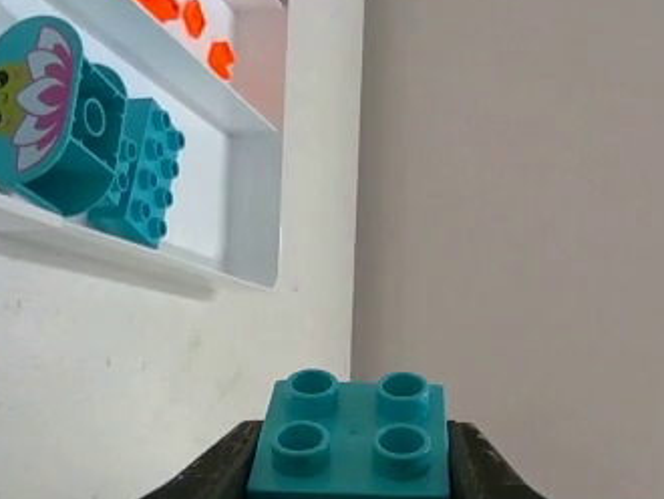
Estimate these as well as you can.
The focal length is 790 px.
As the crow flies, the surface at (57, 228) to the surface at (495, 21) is 0.68 meters.
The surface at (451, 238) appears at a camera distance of 0.83 meters.
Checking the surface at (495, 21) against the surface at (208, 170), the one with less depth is the surface at (208, 170).
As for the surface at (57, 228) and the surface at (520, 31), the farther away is the surface at (520, 31).
